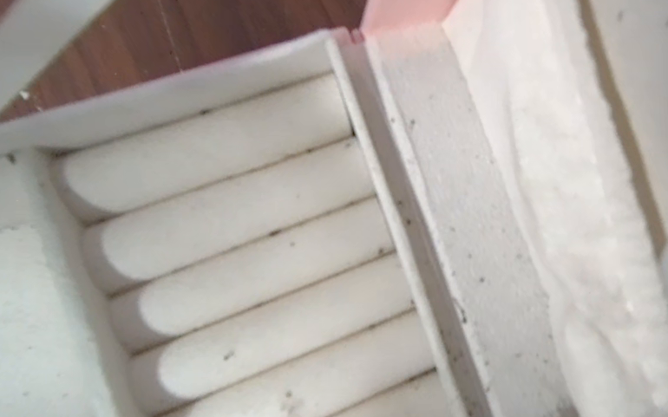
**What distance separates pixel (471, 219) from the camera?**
about 13.6 cm

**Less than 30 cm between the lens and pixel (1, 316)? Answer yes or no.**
yes

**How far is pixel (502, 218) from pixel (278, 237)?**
about 5.6 cm

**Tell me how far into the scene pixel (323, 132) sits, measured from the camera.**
about 14.8 cm

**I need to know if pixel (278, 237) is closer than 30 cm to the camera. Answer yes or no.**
yes

